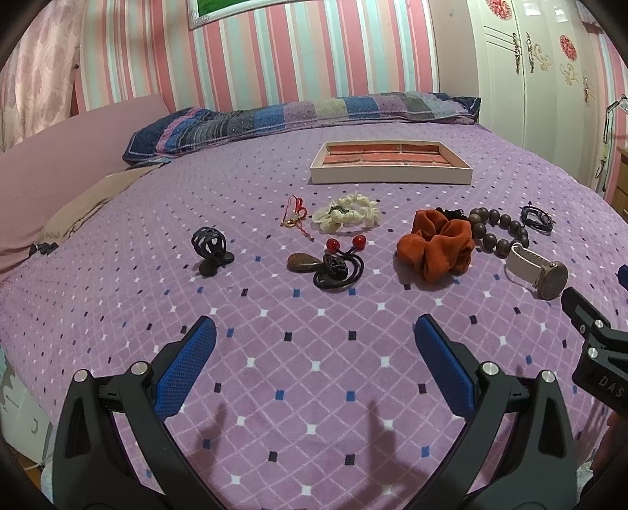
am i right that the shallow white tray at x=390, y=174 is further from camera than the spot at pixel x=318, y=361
Yes.
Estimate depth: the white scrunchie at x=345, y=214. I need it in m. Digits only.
0.295
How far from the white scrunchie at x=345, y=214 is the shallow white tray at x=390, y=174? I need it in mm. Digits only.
201
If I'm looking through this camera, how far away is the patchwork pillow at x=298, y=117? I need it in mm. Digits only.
1116
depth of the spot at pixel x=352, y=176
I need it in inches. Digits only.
17.8
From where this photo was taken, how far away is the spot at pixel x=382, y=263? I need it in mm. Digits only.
252
